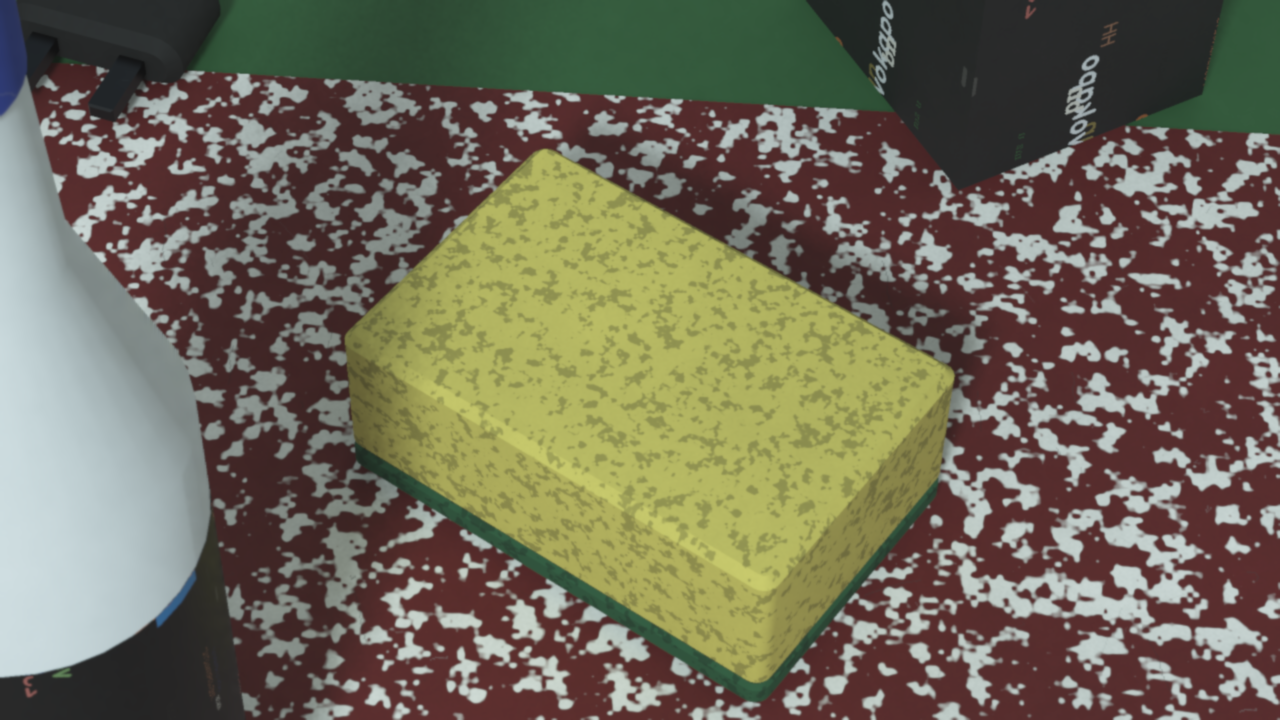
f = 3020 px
[request] I want to know how far the plug at (116,41) is from the surface at (997,429).
[reply] That's roughly 8.7 in.
[request] I want to know how far the sponge at (649,419) is from the surface at (616,325).
[reply] That's roughly 1.0 in.
[request] I want to know how far the surface at (67,480) is from the surface at (367,332).
[reply] That's roughly 6.6 in.
[request] I want to know how far the surface at (158,532) is from the surface at (854,202).
[reply] That's roughly 10.3 in.
[request] the plug at (116,41) or the sponge at (649,419) nearer to camera
[reply] The sponge, it seems.
